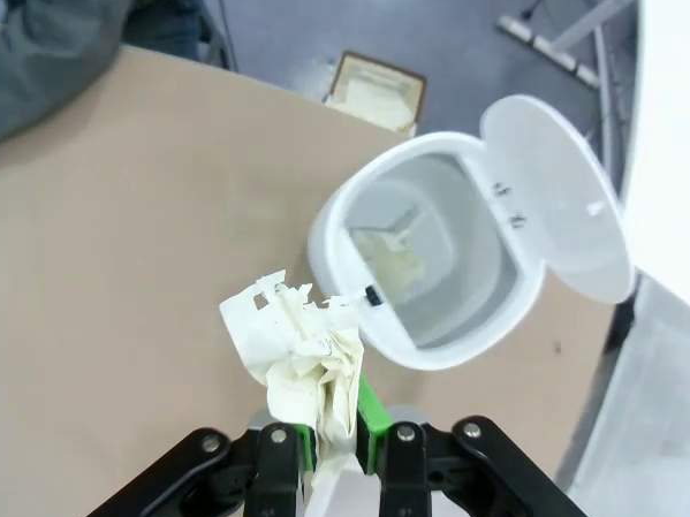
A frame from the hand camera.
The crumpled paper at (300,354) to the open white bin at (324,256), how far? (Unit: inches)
The crumpled paper at (300,354) and the open white bin at (324,256) sit about 4.3 inches from each other.
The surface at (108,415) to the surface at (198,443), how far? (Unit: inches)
The surface at (108,415) and the surface at (198,443) sit about 12.4 inches from each other.
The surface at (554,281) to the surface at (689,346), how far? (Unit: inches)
The surface at (554,281) and the surface at (689,346) sit about 44.3 inches from each other.
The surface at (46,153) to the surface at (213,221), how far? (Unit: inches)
The surface at (46,153) and the surface at (213,221) sit about 7.3 inches from each other.
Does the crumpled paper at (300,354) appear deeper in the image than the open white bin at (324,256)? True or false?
False
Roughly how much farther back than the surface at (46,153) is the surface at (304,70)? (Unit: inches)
Depth-wise, the surface at (304,70) exceeds the surface at (46,153) by 36.1 inches.
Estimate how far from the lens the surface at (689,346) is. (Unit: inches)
The distance from the camera to the surface at (689,346) is 39.8 inches.
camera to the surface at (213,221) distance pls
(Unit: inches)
From the lens, the surface at (213,221) is about 13.5 inches away.
